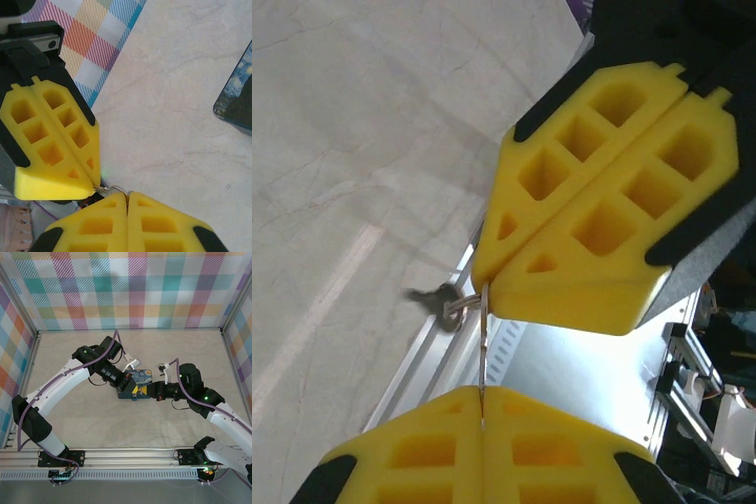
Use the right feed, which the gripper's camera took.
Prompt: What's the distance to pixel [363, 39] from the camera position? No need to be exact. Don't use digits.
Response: Thirty-four centimetres.

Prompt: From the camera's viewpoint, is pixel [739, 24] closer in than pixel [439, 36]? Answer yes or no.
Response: Yes.

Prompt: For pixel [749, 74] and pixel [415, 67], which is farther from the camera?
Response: Pixel [415, 67].

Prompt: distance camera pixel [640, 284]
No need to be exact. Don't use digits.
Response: Eight centimetres.

